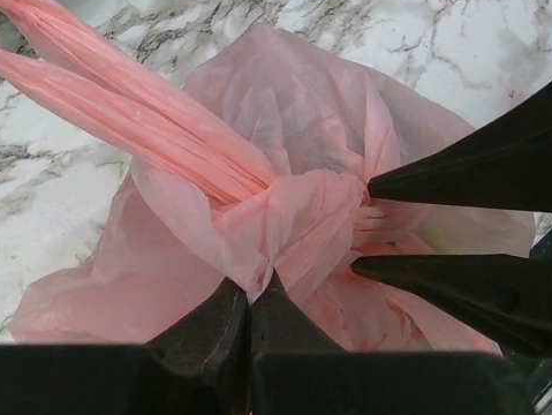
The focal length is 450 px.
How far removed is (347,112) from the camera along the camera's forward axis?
0.22 m

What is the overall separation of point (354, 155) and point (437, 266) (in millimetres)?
70

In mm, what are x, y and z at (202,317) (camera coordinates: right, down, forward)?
(-15, 23, 94)

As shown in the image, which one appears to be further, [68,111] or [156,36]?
[156,36]

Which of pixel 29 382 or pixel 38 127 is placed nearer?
pixel 29 382

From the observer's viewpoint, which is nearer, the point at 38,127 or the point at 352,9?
the point at 38,127

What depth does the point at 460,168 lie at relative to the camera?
16.4 cm

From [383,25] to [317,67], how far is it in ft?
0.54

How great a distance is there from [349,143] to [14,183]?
22.7 cm

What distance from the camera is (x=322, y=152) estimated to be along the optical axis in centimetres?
20.3

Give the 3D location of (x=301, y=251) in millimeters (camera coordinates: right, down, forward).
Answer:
(9, 15, 157)

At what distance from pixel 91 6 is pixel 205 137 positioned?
24.0 centimetres

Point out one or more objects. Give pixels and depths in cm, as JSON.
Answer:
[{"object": "bunched loop handle", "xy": [97, 95], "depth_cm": 13.4}, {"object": "tight knot", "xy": [300, 221], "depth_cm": 15.3}]

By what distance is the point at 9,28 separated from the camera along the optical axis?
31.0 cm

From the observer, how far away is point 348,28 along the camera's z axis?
357 mm

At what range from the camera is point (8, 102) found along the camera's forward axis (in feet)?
1.00

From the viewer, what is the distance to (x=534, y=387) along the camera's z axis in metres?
0.35

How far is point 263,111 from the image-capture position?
0.20m
